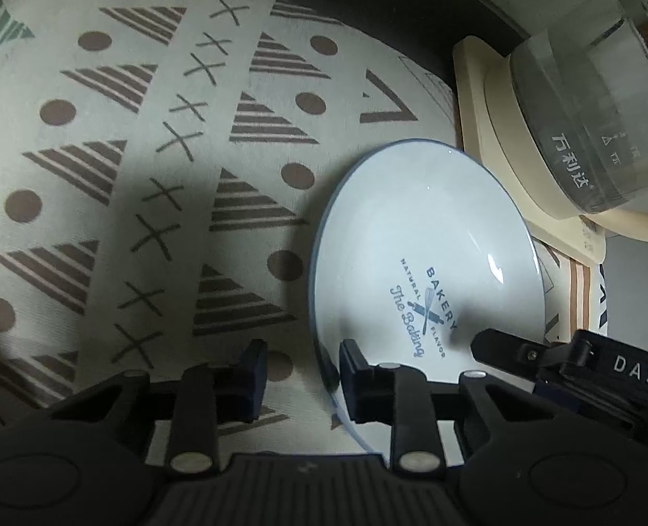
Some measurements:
Prompt: Could you estimate how far the spot at (x=398, y=4) is from the camera? Answer in meters.
Response: ~0.249 meters

Prompt: I want the depth gap: how far behind the spot at (x=169, y=143) is the spot at (x=560, y=12)? Answer in meters.
Response: ~0.102 meters

Prompt: depth of the spot at (x=375, y=320)
Answer in meters.
Response: ~0.195 meters

Prompt: what depth is the spot at (x=301, y=403) at
Answer in meters.
Response: ~0.171 meters

Prompt: Looking at this photo, is the spot at (x=132, y=272) or the spot at (x=557, y=210) farther from where the picture was taken?
Response: The spot at (x=557, y=210)

Prompt: Find the real distance, not the image one, between the spot at (x=375, y=320) and the spot at (x=557, y=210). Answer in meters.
Response: ~0.177 meters

